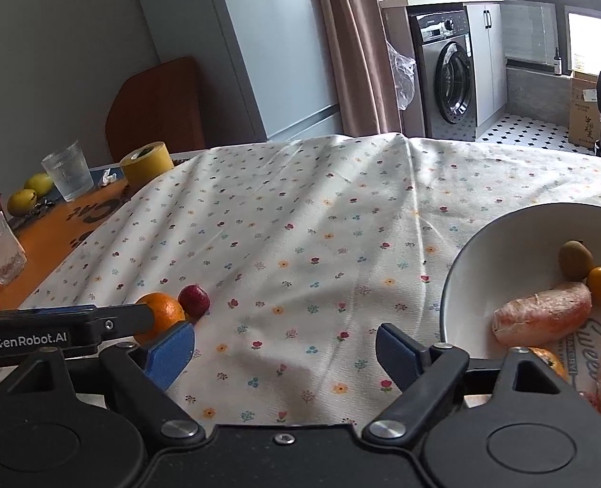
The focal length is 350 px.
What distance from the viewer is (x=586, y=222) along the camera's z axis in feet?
0.637

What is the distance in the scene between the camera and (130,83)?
3.637ft

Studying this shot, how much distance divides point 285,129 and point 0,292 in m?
0.880

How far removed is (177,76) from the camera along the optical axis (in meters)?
1.007

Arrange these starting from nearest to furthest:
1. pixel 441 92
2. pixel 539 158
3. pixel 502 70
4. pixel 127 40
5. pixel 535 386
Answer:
1. pixel 535 386
2. pixel 539 158
3. pixel 127 40
4. pixel 441 92
5. pixel 502 70

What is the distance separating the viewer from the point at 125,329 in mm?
170

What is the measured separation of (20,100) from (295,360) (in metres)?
1.297

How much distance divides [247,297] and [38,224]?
0.548 m

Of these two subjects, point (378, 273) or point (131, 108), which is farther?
point (131, 108)

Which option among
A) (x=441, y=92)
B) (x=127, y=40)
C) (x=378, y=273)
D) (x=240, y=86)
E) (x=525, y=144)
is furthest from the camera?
(x=525, y=144)

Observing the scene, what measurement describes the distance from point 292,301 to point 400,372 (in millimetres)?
151

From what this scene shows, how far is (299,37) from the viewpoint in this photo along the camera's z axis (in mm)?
962

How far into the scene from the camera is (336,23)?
993 mm

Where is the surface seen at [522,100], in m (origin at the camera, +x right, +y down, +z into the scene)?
(1.659, -1.051, 2.101)

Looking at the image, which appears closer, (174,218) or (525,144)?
(174,218)

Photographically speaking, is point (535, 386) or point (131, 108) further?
point (131, 108)

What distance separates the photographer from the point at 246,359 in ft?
0.724

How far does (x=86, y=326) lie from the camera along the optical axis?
5.51 inches

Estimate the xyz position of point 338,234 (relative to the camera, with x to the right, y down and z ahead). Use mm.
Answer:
(33, -8, 306)

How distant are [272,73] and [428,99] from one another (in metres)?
0.871

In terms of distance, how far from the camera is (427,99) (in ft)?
4.816

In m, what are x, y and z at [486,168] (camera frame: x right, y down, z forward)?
(0.202, -0.081, 0.341)

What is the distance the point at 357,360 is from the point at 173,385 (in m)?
0.121
